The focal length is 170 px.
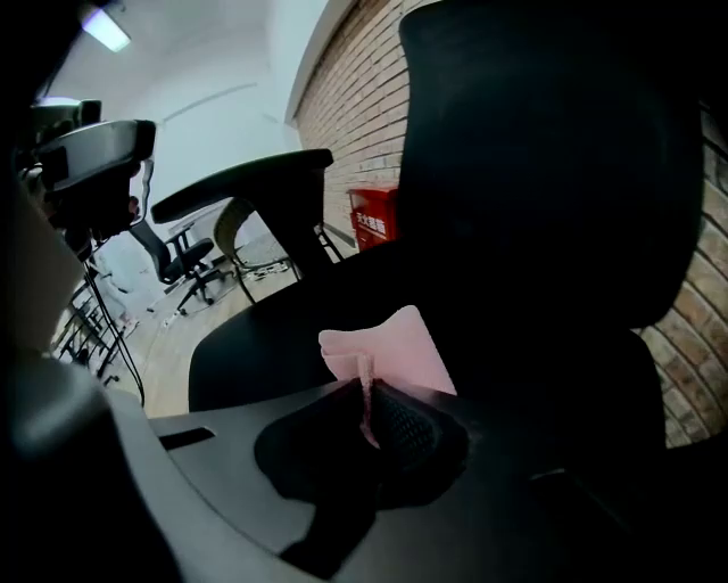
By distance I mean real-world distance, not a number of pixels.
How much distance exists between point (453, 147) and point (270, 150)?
2.728m

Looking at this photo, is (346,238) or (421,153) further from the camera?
(346,238)

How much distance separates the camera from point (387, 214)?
0.518 metres

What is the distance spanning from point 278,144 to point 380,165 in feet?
7.001

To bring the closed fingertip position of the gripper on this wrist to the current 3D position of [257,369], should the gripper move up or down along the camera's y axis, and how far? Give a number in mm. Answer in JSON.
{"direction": "down", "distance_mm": 35}

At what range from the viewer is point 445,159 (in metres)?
0.226

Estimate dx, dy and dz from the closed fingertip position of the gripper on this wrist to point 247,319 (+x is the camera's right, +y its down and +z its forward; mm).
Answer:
(-157, -9, 104)

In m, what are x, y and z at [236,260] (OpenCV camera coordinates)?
(-0.531, -0.114, 0.604)

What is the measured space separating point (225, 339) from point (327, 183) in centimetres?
186.3

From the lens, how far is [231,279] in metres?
1.603

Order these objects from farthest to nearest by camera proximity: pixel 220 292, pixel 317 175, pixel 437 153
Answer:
1. pixel 220 292
2. pixel 317 175
3. pixel 437 153

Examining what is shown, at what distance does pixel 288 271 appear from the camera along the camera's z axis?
4.743ft

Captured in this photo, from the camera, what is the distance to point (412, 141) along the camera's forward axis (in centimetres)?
24.3

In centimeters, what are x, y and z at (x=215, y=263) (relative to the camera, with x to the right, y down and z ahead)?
(-232.6, -37.7, 215.7)

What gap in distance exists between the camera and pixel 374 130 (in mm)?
680

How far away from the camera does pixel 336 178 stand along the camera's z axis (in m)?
1.348

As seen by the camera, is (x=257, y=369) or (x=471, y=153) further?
(x=471, y=153)

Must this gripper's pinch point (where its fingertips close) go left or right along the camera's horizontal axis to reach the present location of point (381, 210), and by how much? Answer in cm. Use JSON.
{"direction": "right", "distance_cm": 5.9}

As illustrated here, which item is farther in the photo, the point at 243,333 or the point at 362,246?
the point at 362,246

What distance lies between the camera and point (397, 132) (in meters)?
0.575

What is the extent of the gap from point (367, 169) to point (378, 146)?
178mm

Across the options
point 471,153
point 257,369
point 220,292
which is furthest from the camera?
point 220,292

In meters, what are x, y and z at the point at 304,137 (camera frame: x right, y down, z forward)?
(-0.764, -1.879, 1.669)

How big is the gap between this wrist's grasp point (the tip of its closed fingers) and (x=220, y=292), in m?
1.992

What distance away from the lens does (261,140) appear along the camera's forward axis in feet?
5.552

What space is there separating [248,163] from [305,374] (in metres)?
0.260

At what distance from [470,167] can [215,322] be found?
1.656 meters
